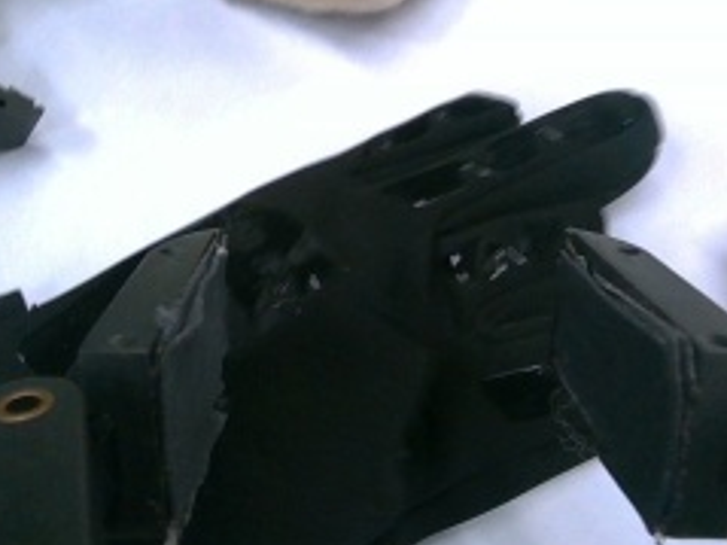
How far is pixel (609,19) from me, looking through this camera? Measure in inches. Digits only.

8.5

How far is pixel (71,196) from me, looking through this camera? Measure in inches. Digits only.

7.7

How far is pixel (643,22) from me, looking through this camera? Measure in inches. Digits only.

8.4

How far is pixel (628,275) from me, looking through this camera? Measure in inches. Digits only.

3.5

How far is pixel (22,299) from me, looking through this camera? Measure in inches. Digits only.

6.7

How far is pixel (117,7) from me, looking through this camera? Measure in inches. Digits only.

9.2

